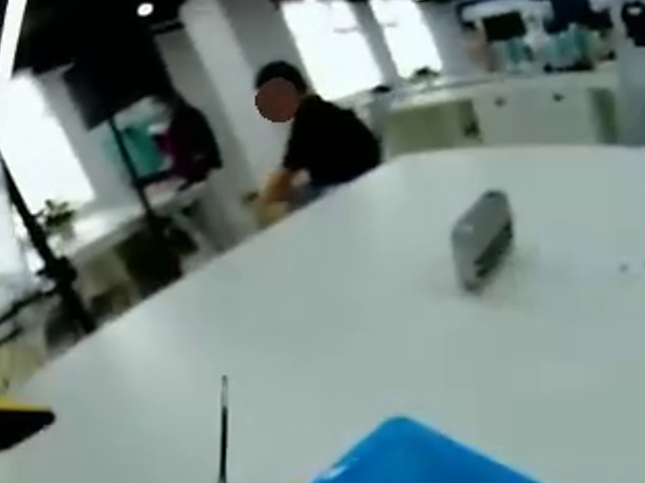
### Find which of pixel x=548, y=193 and pixel x=154, y=202 lies farther from the camera.
pixel x=154, y=202

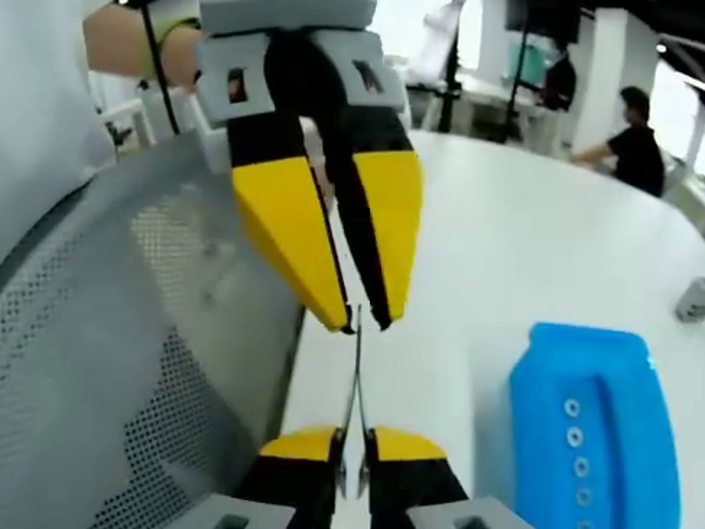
### Find which of pixel x=100, y=203 and pixel x=476, y=324 lies farther from the camera.
pixel x=476, y=324

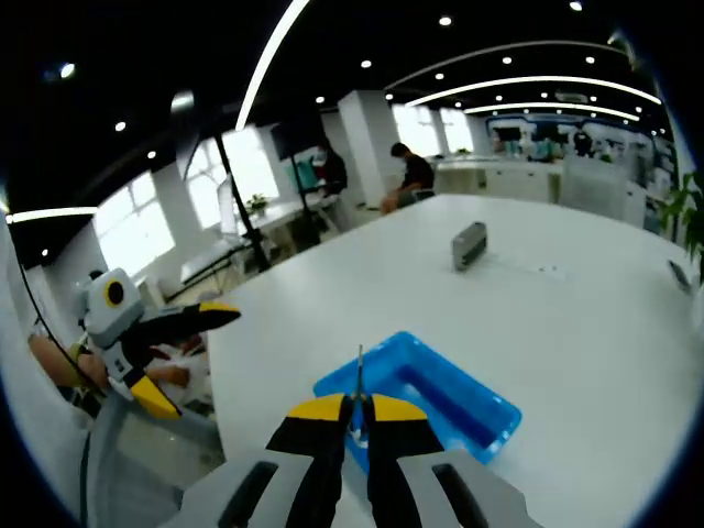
### Find which of pixel x=197, y=162 and the container located at x=440, y=402 lies farther from the camera.
pixel x=197, y=162

